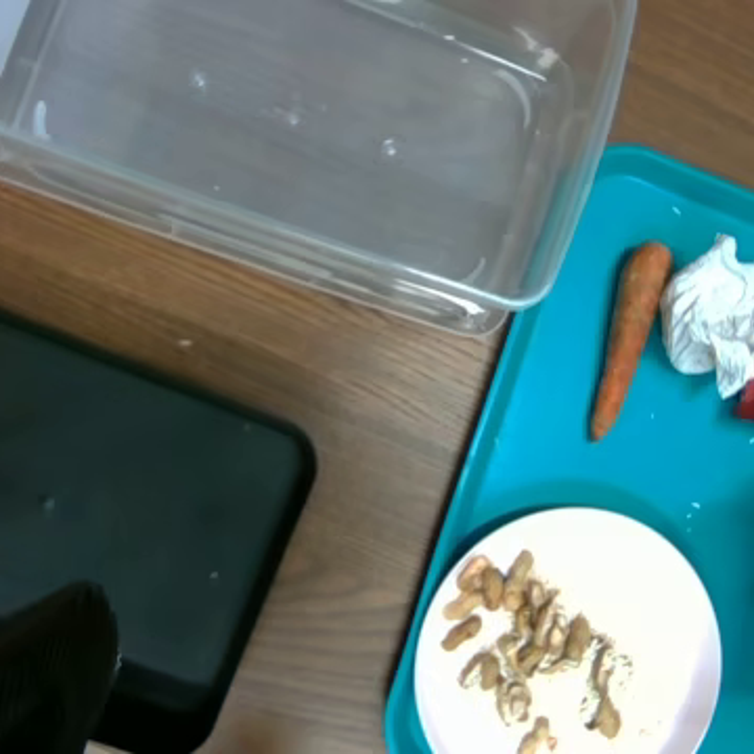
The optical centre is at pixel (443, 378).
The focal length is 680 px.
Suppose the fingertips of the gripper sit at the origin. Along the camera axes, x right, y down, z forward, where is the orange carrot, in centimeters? [12.4, -9.9, 31.4]
